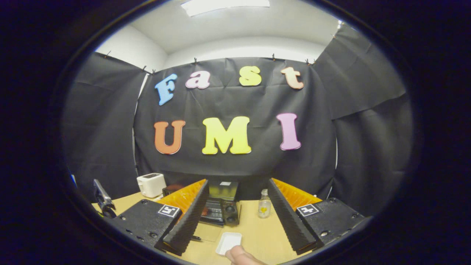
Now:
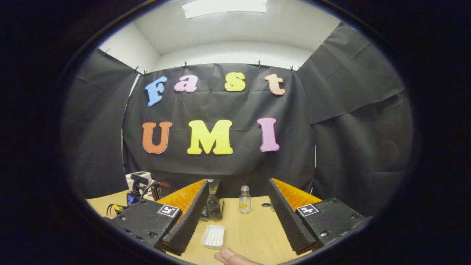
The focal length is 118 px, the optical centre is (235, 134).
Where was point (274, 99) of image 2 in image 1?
[293, 93]
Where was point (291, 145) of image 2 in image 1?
[313, 143]
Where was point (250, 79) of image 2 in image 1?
[265, 73]
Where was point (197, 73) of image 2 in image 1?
[209, 68]
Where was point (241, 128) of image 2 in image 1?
[259, 125]
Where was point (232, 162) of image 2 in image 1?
[250, 162]
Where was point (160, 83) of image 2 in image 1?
[170, 81]
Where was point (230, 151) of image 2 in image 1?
[248, 150]
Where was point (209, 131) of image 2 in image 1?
[226, 129]
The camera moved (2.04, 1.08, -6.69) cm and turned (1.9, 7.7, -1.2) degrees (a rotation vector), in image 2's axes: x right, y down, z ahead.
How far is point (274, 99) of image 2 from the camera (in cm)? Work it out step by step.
Match in image 1: (293, 93)
Lens distortion: too large to triangulate
Depth ≈ 103.8 cm
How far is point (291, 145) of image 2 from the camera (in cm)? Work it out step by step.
Match in image 1: (313, 143)
Lens distortion: too large to triangulate
Depth ≈ 93.9 cm
